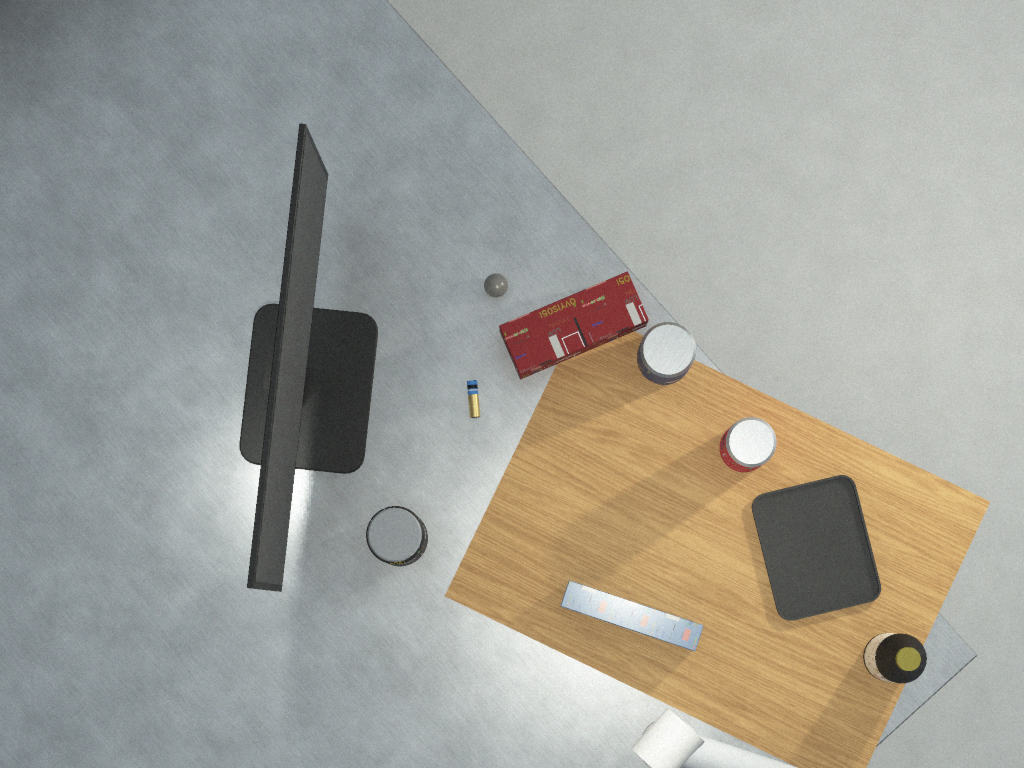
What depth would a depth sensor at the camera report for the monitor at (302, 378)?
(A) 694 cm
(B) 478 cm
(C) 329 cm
(C)
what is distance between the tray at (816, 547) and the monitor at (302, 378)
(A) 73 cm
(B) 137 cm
(A)
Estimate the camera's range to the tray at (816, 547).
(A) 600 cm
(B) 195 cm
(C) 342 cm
(C)
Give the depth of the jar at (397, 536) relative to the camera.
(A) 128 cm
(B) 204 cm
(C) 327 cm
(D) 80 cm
(C)
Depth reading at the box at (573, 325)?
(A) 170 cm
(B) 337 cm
(B)
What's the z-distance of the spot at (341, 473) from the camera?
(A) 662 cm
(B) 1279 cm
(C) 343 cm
(C)
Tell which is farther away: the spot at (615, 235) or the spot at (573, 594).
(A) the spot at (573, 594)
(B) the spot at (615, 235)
(B)
